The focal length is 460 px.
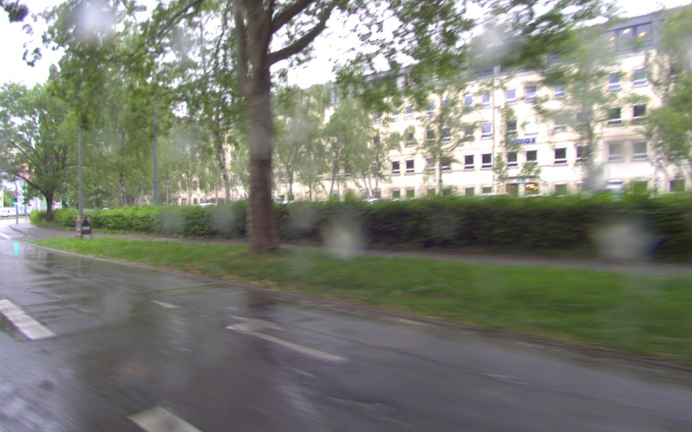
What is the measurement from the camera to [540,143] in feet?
176

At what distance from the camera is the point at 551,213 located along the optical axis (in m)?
12.5

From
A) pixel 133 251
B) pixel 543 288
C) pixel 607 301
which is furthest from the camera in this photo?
pixel 133 251

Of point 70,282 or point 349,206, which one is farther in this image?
point 349,206

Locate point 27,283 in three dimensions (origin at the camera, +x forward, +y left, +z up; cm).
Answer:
(977, 721, -149)

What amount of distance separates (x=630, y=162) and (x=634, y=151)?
111cm

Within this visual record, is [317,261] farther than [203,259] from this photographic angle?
No

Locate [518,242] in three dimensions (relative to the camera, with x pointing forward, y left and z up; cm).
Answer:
(1312, -470, -71)

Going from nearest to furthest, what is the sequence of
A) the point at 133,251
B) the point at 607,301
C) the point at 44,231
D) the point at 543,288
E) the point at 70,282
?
the point at 607,301 → the point at 543,288 → the point at 70,282 → the point at 133,251 → the point at 44,231

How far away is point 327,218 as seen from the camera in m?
16.6

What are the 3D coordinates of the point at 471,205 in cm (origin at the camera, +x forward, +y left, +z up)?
(1353, -358, 30)

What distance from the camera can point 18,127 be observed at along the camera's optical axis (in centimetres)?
3316

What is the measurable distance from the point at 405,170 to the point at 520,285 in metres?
55.3

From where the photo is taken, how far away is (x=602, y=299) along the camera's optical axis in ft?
24.0

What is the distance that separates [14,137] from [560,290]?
40121 mm

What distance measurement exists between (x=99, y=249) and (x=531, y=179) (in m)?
40.6

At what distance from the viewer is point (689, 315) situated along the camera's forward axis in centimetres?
640

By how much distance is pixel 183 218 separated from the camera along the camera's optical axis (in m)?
22.1

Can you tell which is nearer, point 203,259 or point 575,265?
point 575,265

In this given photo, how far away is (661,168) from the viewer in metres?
39.1

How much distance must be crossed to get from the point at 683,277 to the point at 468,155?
165ft

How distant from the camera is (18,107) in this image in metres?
33.4

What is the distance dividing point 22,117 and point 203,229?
25.6m
